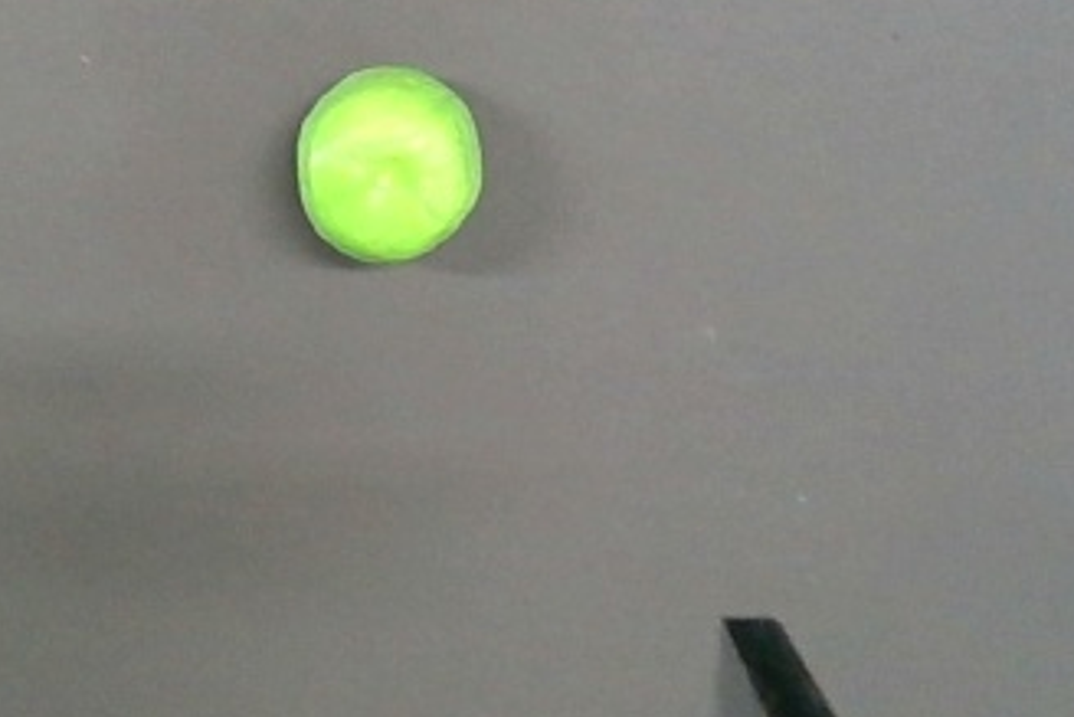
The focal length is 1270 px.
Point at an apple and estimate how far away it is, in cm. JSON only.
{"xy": [394, 162], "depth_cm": 46.5}
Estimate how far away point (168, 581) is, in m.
0.569
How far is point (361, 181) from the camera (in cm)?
46.8
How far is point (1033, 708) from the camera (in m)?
0.568
